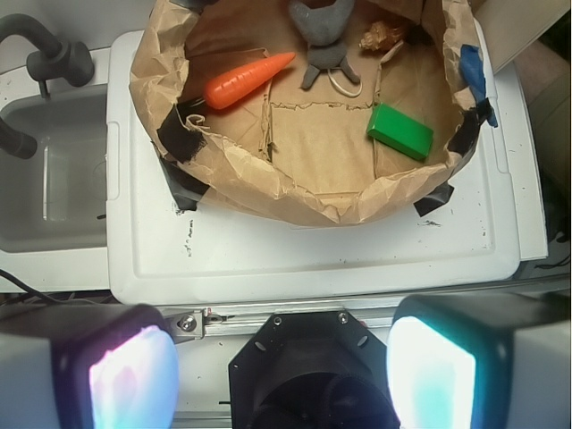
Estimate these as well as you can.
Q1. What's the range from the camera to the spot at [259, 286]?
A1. Approx. 28.5cm

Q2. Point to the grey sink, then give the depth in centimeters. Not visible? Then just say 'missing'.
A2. [49, 171], 38.2cm

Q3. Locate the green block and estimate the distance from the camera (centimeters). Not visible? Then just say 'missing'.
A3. [399, 131], 27.1cm

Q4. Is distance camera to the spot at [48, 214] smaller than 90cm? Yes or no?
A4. Yes

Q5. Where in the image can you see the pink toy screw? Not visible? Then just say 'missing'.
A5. missing

